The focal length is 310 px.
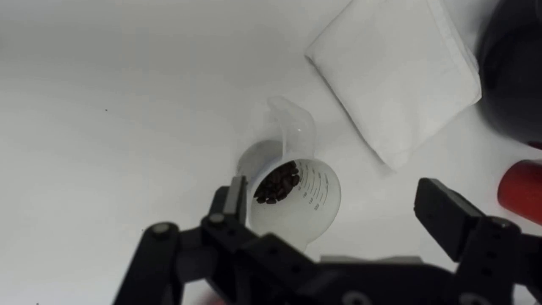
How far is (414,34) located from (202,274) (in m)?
0.309

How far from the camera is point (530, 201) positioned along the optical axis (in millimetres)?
427

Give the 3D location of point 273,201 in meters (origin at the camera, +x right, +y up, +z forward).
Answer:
(0.003, -0.052, 0.333)

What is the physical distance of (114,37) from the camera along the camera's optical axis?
9.83 inches

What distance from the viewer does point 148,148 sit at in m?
0.286

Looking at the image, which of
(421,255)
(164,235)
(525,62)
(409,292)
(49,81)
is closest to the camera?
(409,292)

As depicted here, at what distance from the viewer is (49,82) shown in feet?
0.804

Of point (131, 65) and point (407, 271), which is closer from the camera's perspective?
point (407, 271)

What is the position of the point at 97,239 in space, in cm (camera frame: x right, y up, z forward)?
(-16.6, -8.3, 29.7)

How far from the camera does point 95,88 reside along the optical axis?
0.257 meters

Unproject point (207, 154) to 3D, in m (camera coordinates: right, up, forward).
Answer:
(-0.062, -0.002, 0.306)

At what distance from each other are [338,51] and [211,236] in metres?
0.249

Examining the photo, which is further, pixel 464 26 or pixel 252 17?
pixel 464 26

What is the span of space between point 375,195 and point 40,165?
1.164ft

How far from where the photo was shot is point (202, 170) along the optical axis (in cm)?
30.9

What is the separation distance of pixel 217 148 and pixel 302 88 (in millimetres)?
105

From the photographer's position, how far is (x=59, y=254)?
11.39 inches

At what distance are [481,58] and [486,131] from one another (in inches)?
4.96

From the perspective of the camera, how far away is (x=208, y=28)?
0.885 ft

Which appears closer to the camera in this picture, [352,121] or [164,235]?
[164,235]

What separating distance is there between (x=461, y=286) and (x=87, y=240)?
1.029 feet

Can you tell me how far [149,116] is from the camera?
27.7cm

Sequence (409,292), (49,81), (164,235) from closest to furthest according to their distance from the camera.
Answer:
(409,292)
(164,235)
(49,81)
